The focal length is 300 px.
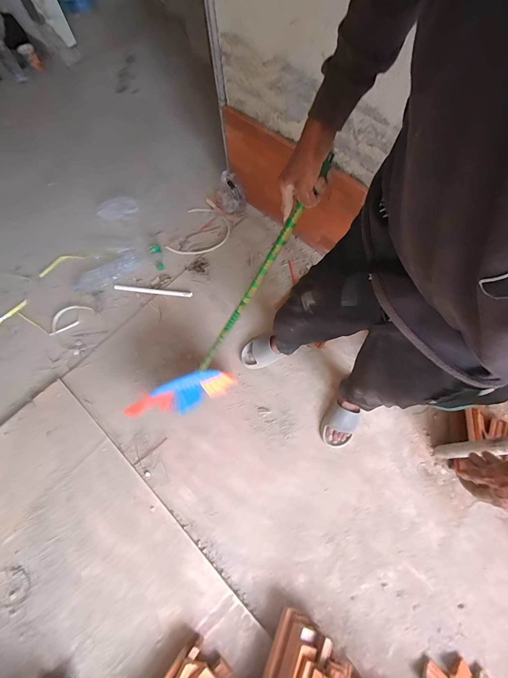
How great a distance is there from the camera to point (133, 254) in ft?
4.47

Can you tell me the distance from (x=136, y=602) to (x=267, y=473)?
0.52 meters

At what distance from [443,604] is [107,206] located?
200.2 centimetres

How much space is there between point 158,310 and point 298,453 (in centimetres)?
81.1

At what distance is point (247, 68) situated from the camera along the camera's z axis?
96.2 cm

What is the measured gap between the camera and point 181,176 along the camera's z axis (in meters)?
1.59

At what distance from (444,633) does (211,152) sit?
2164mm

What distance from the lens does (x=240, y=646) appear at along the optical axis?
89.6 cm

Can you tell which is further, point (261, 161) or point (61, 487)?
point (261, 161)

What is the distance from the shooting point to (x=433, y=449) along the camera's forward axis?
1.05 metres

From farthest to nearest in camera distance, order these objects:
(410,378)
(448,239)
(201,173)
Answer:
1. (201,173)
2. (410,378)
3. (448,239)

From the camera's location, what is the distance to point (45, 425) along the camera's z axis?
44.09 inches

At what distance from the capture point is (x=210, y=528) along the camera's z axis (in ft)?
3.29

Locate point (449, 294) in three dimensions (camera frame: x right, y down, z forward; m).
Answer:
(0.172, -0.040, 0.253)

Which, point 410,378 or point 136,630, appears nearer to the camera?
point 410,378

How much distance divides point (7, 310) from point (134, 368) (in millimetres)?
643

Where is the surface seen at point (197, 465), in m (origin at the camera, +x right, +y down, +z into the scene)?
(-0.197, 0.441, 1.084)

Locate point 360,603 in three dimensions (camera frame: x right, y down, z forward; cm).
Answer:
(32.3, 79.4, 92.4)

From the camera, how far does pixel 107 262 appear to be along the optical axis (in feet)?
4.43

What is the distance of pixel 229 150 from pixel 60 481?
1.44 metres

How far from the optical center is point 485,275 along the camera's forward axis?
0.642ft

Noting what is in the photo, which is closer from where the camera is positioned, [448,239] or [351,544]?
[448,239]

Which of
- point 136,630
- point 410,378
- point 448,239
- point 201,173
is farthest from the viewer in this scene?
point 201,173
